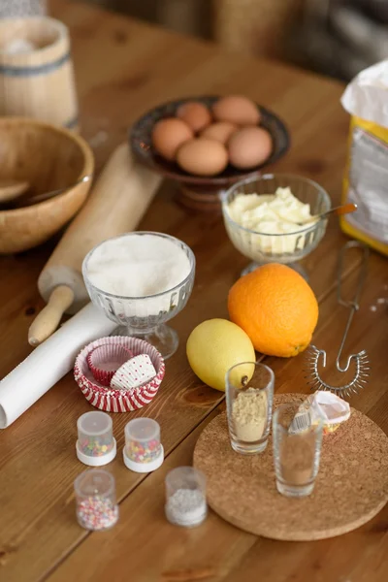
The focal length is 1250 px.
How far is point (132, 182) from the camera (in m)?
1.347
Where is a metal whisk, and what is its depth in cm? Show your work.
Position in the image: (353, 357)
Opposite edges: (336, 392), (357, 242)
Apparent size = sqrt((357 - 336)^2 + (392 - 242)^2) = 151 px
Physical size: about 14.0 cm
Depth = focal length * physical size / apparent size = 1250 * 14.0 / 151 = 115.9 cm
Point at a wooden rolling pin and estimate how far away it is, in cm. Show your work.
Position in the image: (90, 231)
Opposite edges: (28, 339), (137, 163)
Apparent size = sqrt((137 - 28)^2 + (339 - 163)^2) = 207 px
Physical size: about 21.4 cm
Depth = focal length * physical size / apparent size = 1250 * 21.4 / 207 = 129.2 cm
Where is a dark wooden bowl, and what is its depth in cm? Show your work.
Position in the image: (199, 184)
Opposite edges: (133, 149), (282, 155)
Apparent size = sqrt((282 - 133)^2 + (155 - 149)^2) = 149 px
Physical size: about 16.4 cm
Depth = focal length * physical size / apparent size = 1250 * 16.4 / 149 = 137.6 cm
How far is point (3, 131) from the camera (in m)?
1.356
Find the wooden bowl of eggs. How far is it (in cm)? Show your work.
Position in the image: (208, 144)
Opposite edges: (134, 149), (287, 138)
Apparent size = sqrt((287 - 134)^2 + (149 - 138)^2) = 153 px
Physical size: about 16.7 cm
Depth = focal length * physical size / apparent size = 1250 * 16.7 / 153 = 136.4 cm
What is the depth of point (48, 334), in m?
1.175
